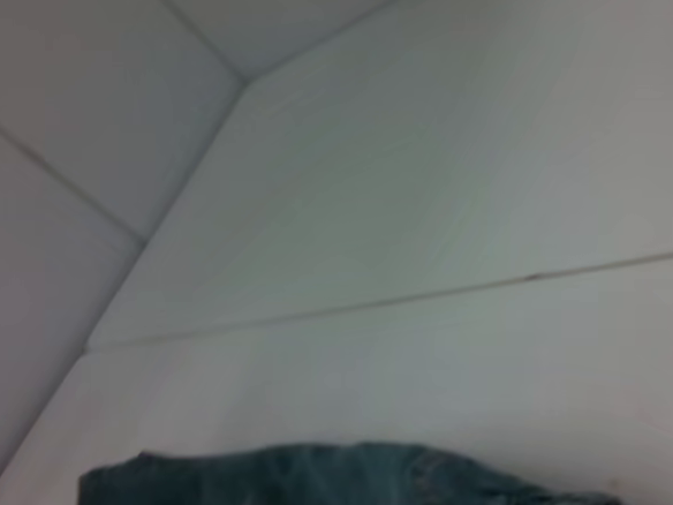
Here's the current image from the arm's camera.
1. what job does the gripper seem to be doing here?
maybe handling a cloth or garment
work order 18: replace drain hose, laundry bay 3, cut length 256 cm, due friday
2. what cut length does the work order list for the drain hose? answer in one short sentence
the drain hose's cut length is 256 cm.
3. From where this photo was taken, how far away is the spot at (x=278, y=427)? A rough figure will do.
56cm
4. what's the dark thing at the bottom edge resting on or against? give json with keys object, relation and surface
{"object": "dark blue-green cloth", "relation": "on or against", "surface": "pale tiles"}
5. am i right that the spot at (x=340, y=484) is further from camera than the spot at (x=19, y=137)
No
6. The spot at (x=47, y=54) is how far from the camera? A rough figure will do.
98cm
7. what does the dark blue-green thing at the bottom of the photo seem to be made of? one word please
fabric
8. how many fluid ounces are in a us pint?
16 fluid ounces
